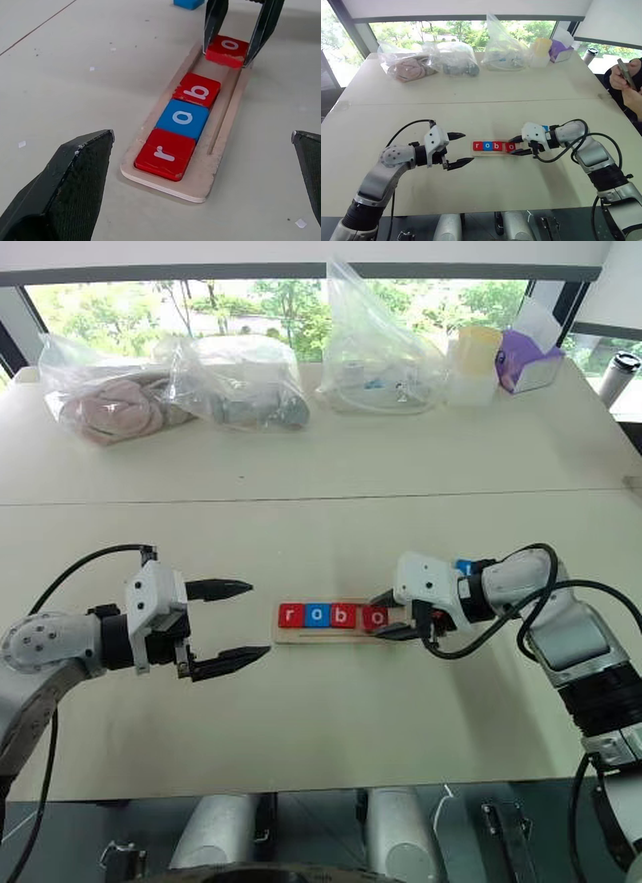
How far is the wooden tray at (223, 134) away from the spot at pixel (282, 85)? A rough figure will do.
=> approx. 8 cm
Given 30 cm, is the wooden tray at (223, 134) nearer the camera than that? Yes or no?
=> yes
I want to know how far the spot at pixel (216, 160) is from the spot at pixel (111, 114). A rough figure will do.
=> approx. 9 cm
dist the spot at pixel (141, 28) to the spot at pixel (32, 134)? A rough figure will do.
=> approx. 16 cm
